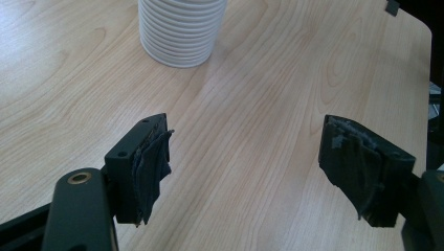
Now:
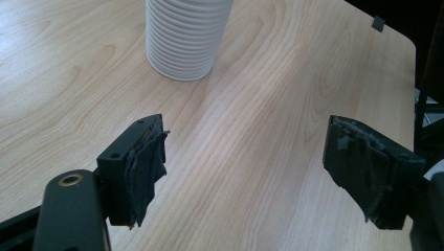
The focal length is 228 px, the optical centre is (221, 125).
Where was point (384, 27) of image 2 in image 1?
[399, 11]
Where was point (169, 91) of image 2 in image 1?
[164, 78]
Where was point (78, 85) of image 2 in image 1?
[65, 71]
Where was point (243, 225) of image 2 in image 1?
[242, 224]
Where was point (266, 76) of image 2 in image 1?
[270, 63]
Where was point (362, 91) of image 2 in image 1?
[373, 80]
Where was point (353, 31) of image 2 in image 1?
[364, 15]
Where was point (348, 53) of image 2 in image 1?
[358, 39]
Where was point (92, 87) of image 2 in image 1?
[81, 73]
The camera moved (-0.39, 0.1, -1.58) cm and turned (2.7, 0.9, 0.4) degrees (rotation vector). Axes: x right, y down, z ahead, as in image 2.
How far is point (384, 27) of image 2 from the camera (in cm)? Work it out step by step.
Match in image 1: (399, 11)
Lens distortion: small
Without the rotation = (399, 11) rotated by (-2.7, -0.9, -0.4) degrees = (389, 24)
Shift in x = 389 - 384 = 5 px, too small to triangulate
Depth ≈ 41.8 cm
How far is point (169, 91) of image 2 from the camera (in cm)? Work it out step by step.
Match in image 1: (164, 78)
Lens distortion: small
Without the rotation = (164, 78) rotated by (-2.7, -0.9, -0.4) degrees = (160, 89)
Shift in x = 160 - 169 = -9 px, too small to triangulate
Depth ≈ 22.3 cm
